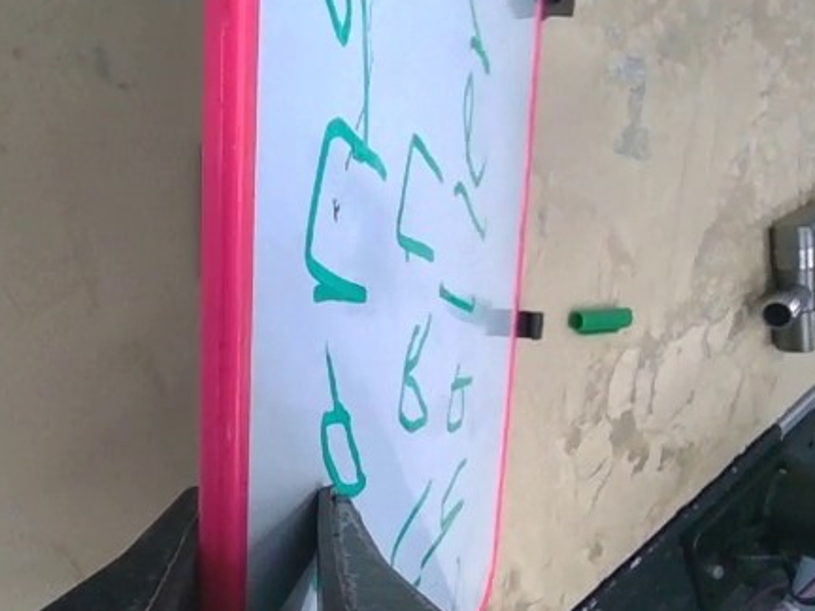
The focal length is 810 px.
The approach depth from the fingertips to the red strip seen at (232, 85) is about 2.0 cm.
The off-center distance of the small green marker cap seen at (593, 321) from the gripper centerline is 16.4 cm to the right.
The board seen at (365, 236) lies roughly 5.5 cm from the fingertips.
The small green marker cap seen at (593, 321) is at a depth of 44.3 cm.
